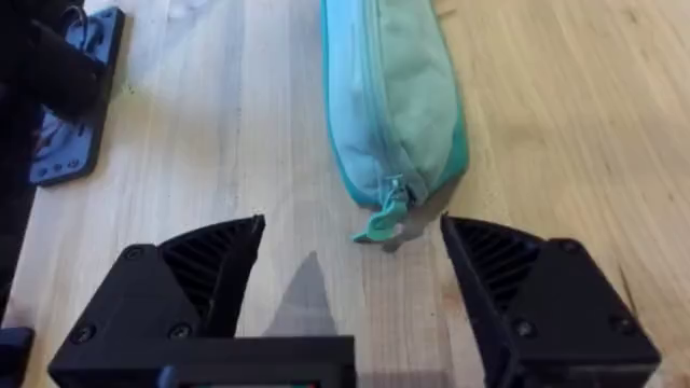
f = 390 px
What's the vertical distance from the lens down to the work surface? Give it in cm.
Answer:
about 24 centimetres
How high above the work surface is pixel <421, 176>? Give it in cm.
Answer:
about 5 centimetres
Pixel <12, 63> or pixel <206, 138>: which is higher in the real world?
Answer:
pixel <12, 63>
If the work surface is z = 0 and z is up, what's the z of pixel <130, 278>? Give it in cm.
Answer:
about 15 centimetres
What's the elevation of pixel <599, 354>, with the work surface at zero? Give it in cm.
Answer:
about 14 centimetres
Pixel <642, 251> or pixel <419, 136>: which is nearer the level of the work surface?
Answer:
pixel <642, 251>
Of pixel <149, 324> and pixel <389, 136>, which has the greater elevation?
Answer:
pixel <149, 324>
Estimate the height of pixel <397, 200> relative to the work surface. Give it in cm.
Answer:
about 4 centimetres
